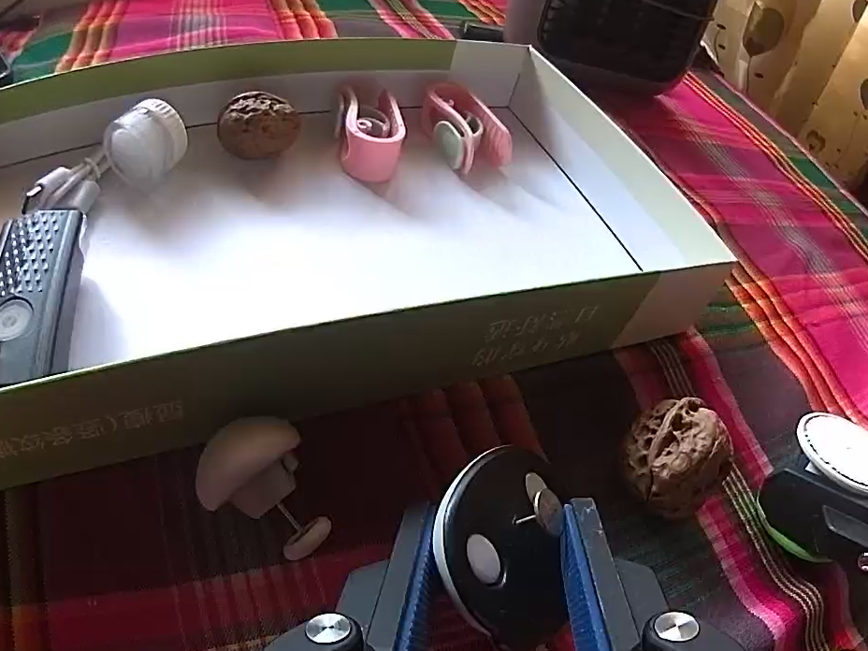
Prompt: The black disc at pixel (516, 608) doesn't move. Which direction in the frame, up or down, does the white round cap at pixel (838, 447) have to travel to reach it?
Response: down

Prompt: Does the width of the walnut at pixel (677, 452) exceed 5.1 centimetres? Yes or no?
Response: no

Prompt: The location of the black ribbed remote at pixel (22, 325): how do I move the black disc at pixel (516, 608) there, using the camera's left/right, up/down and forward/back? Answer in centimeters. Use signs: + is right and up and forward.
Response: [-11.4, 5.8, -0.9]

Prompt: What should the robot do to move the walnut at pixel (677, 452) to where the black disc at pixel (516, 608) is? Give the distances along the camera's left/right, up/down and forward/back. Answer in centimeters. Count right and up and forward as positive.
Response: [-4.0, -2.8, -2.5]

Prompt: In terms of the image's left and right, which way does the white round cap at pixel (838, 447) go to reach the black ribbed remote at pixel (22, 325)?
Response: left

